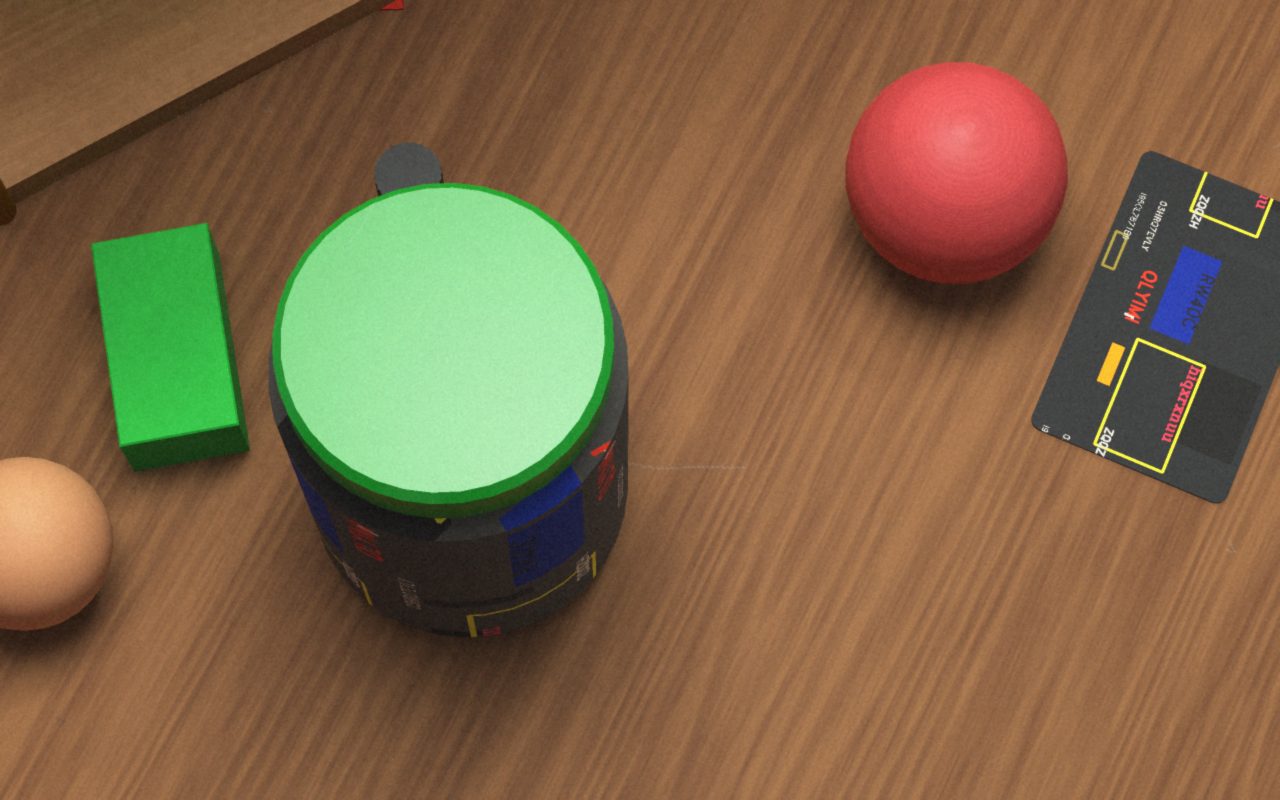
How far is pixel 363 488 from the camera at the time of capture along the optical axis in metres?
0.569

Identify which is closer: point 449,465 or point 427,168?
point 449,465

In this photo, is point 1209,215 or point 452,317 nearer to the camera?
point 452,317

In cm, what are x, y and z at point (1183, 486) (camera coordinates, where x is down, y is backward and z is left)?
(2.2, -68.6, -14.0)

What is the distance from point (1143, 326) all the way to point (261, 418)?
0.761 feet

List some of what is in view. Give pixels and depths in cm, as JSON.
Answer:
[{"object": "card", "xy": [1173, 331], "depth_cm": 70.0}, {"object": "block", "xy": [169, 347], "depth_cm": 67.4}]

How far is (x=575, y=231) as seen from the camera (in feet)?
2.325

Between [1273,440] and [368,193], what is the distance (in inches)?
9.71

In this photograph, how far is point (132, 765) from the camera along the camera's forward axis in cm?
66.2

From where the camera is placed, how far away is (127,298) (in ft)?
2.224

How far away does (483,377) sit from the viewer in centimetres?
57.3

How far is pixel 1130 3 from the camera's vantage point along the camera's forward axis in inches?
28.78

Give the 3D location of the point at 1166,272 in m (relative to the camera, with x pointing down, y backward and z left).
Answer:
(-0.034, -0.705, -0.139)

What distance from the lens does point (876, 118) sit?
670 millimetres

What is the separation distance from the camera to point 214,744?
0.664 meters

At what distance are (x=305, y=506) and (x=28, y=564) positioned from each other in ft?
0.253

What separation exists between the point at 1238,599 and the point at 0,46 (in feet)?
1.169
